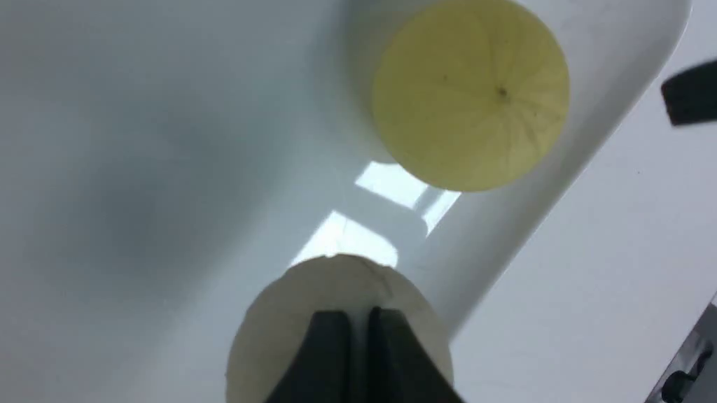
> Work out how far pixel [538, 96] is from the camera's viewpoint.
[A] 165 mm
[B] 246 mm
A
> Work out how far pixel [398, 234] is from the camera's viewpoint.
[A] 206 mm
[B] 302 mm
A
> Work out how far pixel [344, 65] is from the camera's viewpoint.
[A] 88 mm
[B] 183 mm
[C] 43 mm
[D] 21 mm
B
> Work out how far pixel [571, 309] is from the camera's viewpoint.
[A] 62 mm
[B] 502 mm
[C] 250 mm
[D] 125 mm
C
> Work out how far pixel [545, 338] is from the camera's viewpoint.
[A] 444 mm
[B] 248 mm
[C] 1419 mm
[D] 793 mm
B
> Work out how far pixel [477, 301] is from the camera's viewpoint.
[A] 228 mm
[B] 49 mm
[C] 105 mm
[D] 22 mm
A
